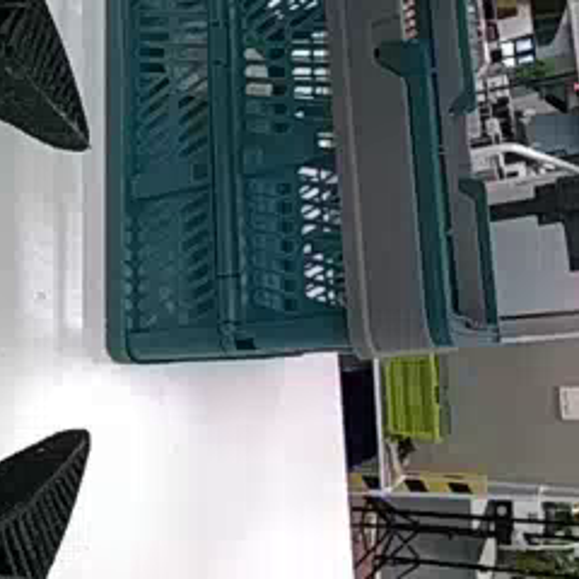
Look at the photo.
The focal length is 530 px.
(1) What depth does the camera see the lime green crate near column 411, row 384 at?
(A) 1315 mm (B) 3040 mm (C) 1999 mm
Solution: (C) 1999 mm
